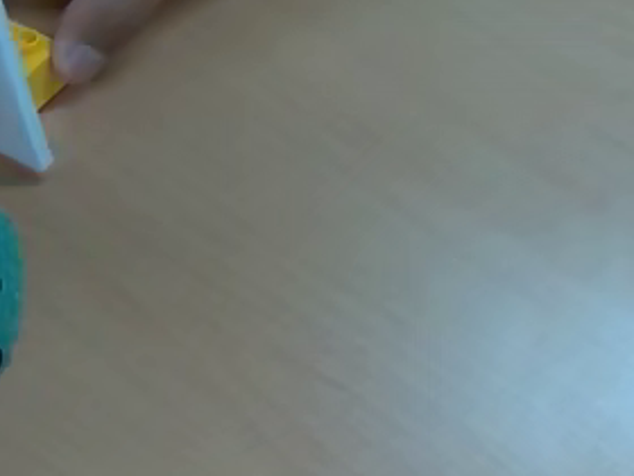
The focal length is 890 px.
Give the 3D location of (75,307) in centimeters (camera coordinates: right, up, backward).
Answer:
(-7.8, -2.3, -31.0)

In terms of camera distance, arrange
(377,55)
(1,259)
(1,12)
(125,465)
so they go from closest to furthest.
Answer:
(1,259) < (1,12) < (125,465) < (377,55)

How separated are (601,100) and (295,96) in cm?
12.2

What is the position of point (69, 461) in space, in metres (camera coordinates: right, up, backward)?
(-0.075, -0.068, -0.289)

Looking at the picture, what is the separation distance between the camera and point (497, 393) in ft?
0.974

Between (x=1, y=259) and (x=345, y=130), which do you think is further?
(x=345, y=130)

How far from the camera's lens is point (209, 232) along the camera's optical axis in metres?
0.321

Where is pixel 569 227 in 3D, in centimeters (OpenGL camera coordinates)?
(9.4, 0.4, -32.2)

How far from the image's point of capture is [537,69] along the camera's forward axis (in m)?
0.351

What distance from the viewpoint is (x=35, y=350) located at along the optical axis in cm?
30.4

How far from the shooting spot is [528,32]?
1.176 ft

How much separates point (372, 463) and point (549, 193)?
0.394 feet

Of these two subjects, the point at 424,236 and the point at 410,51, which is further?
the point at 410,51

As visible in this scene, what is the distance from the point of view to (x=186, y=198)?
32.7 centimetres

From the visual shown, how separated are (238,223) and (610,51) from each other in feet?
0.554

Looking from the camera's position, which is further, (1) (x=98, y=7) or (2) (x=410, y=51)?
(2) (x=410, y=51)

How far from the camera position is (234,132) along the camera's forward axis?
33.7cm

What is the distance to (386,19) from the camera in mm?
361

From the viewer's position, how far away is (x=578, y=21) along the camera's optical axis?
1.187ft

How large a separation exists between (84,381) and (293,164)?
103mm

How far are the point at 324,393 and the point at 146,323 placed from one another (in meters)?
0.064

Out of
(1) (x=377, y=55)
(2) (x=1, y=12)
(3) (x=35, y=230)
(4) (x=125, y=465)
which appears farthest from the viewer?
(1) (x=377, y=55)

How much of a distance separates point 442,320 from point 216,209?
0.293 feet
